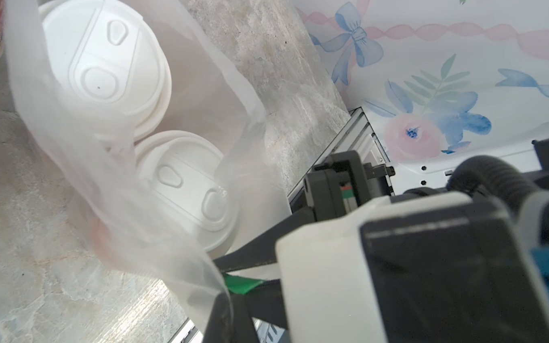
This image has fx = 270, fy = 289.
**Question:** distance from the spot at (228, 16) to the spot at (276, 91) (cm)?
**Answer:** 15.2 cm

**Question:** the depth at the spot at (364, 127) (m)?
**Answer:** 0.711 m

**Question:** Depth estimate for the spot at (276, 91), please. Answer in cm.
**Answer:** 51.0 cm

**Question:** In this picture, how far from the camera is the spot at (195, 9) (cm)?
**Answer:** 40.7 cm

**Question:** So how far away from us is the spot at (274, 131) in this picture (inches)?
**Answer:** 19.2 in

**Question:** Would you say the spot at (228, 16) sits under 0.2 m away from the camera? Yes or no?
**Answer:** No

